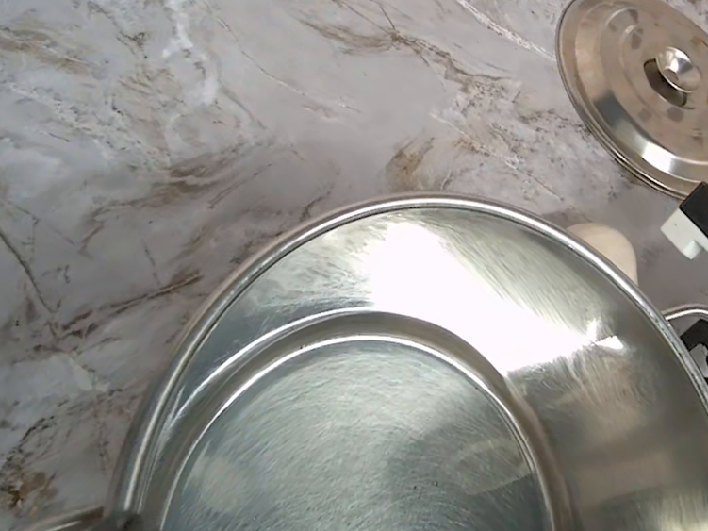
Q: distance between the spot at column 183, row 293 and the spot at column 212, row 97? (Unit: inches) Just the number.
5.5
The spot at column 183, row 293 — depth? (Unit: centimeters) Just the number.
42.2
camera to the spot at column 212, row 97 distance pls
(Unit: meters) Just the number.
0.475
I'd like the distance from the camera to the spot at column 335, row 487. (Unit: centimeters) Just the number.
40.2
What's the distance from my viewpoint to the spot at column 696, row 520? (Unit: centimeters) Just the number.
29.9
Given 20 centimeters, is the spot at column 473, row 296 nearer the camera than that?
Nope
